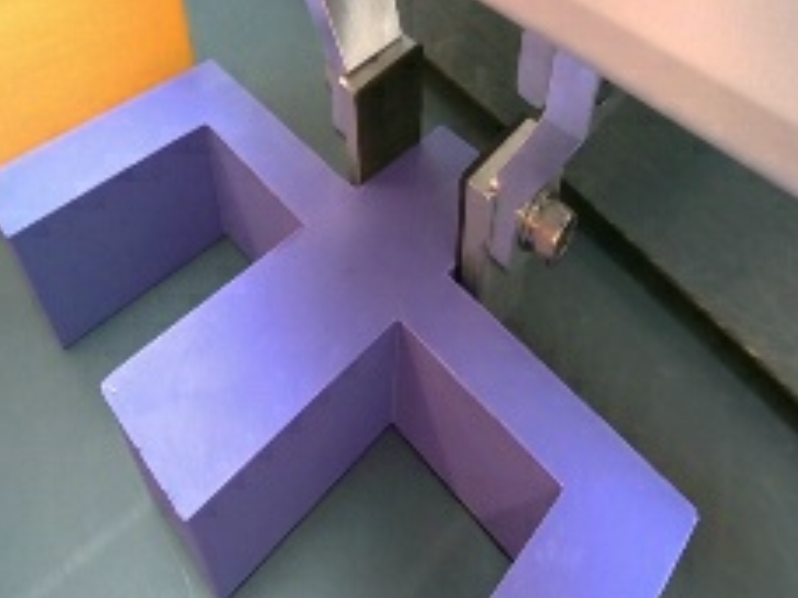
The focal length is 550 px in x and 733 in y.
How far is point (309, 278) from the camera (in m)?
0.13
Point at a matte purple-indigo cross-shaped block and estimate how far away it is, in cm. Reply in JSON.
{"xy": [351, 323], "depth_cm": 12.0}
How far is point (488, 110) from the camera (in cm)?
19.4
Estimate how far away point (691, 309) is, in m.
0.17
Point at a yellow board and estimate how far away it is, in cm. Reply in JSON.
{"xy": [64, 29], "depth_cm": 15.4}
